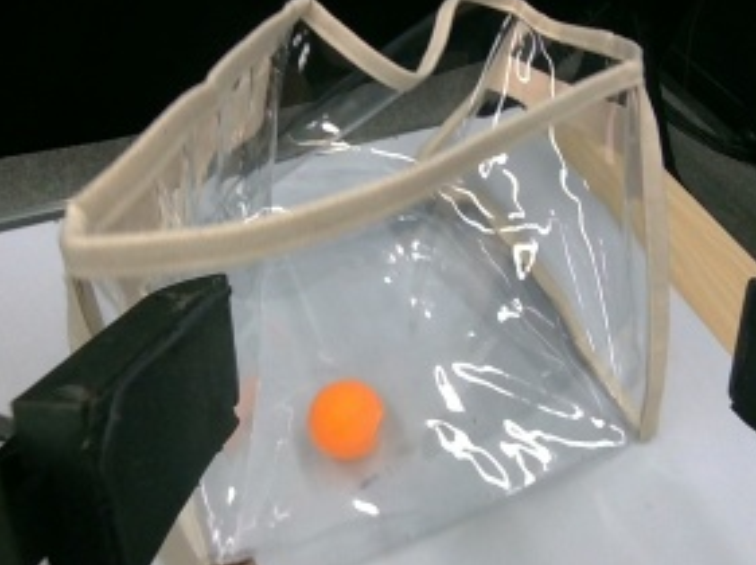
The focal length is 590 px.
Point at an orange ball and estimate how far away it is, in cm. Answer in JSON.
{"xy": [345, 421], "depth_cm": 31.9}
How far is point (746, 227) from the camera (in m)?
1.386
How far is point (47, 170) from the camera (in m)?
1.277
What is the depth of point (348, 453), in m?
0.319
